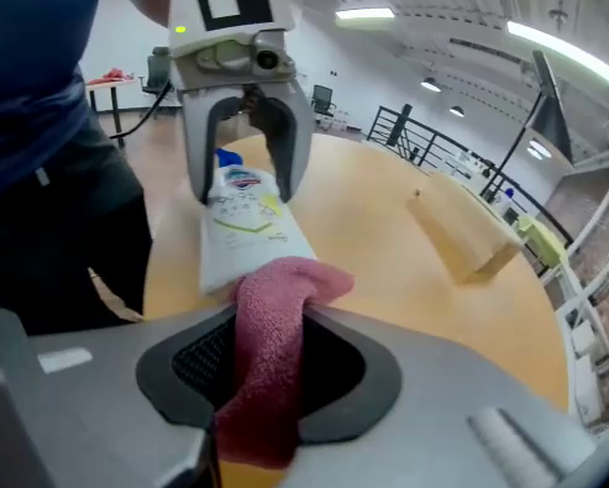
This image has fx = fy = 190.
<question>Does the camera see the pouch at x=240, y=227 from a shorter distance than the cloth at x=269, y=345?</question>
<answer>no</answer>
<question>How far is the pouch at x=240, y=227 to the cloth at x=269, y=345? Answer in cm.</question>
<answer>8.9 cm</answer>
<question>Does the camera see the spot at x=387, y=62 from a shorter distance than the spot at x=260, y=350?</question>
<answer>no</answer>
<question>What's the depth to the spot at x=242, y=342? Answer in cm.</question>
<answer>8.4 cm</answer>
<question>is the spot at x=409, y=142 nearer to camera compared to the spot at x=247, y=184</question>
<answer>no</answer>
